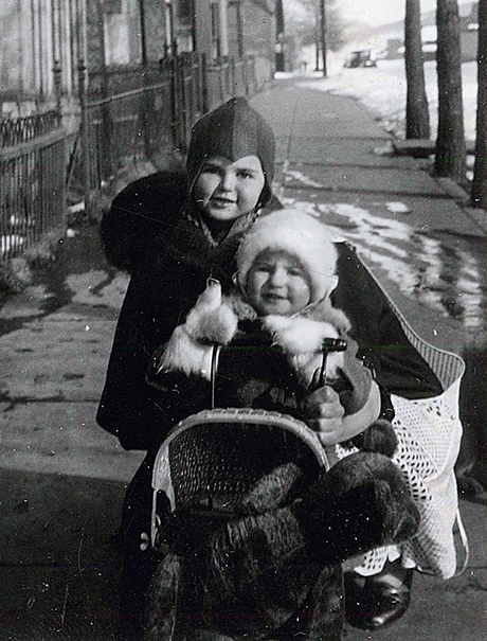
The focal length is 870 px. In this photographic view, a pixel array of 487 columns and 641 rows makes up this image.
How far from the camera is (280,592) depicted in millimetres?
1955

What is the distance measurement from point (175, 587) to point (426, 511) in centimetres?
80

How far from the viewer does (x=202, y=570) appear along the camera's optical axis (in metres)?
1.93

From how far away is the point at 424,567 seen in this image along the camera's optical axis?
2.45 metres

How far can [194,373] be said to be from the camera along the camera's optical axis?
2.14 m

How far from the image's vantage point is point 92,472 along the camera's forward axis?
10.8ft

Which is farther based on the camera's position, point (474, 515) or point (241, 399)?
point (474, 515)

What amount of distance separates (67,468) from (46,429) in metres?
0.28

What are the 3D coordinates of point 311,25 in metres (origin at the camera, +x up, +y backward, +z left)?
(1.06, -3.12, -0.25)

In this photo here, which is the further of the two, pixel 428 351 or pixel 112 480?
pixel 112 480

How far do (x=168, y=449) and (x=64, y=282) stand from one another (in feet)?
9.97

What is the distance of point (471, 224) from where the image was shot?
3.99 meters

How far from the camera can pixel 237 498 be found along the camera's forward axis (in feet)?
7.00

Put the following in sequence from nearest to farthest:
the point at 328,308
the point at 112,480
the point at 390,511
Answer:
1. the point at 390,511
2. the point at 328,308
3. the point at 112,480

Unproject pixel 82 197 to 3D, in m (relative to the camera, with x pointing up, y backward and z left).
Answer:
(0.86, -6.10, 1.13)

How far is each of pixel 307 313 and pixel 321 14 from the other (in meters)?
1.18

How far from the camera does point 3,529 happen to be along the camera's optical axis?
2918mm

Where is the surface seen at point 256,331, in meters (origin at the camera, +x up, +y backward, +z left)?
(-0.03, -2.16, -0.03)

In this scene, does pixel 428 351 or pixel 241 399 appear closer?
pixel 241 399

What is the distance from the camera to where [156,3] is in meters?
7.97

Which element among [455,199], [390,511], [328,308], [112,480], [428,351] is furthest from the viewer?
[455,199]

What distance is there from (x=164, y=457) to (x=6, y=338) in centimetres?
237

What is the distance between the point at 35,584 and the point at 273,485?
103cm
